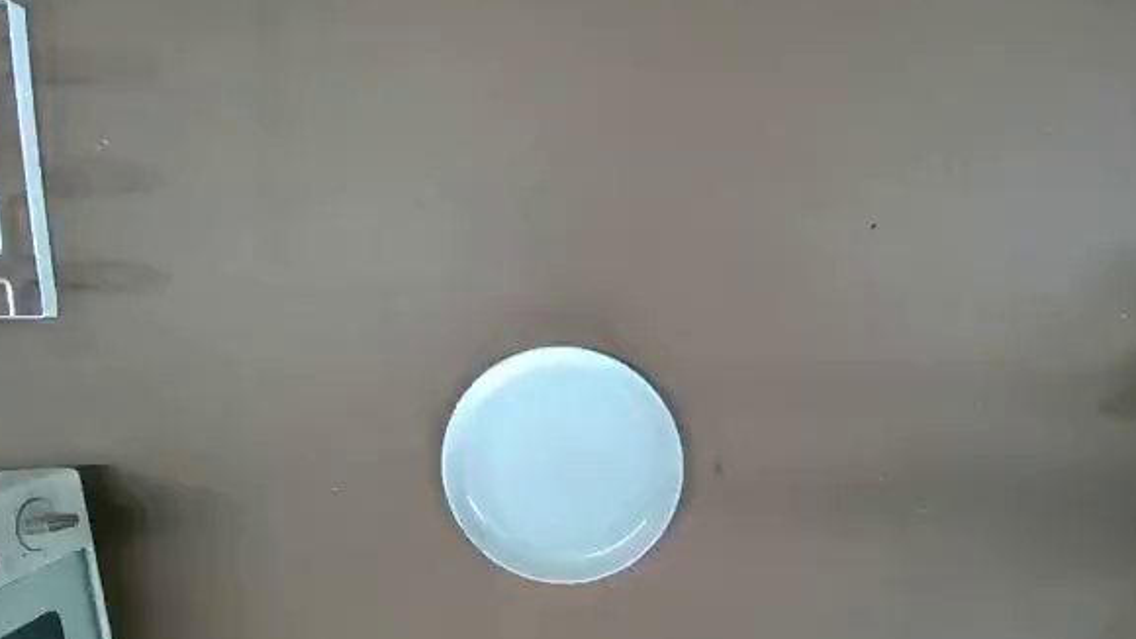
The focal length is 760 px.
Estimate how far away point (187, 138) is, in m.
0.57
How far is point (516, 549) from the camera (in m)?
0.60
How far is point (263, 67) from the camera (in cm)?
55.7
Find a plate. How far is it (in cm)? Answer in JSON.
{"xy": [561, 451], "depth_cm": 58.8}
